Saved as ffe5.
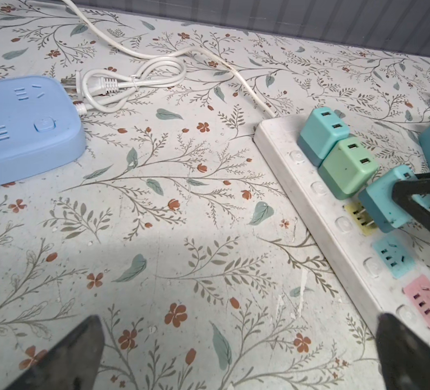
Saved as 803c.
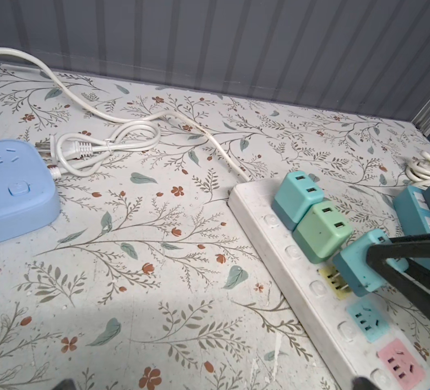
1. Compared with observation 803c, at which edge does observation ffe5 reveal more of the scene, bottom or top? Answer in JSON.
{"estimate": "bottom"}
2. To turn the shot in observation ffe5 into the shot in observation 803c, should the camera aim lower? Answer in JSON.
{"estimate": "no"}
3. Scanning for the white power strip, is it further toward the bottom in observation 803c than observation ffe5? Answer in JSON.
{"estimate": "yes"}
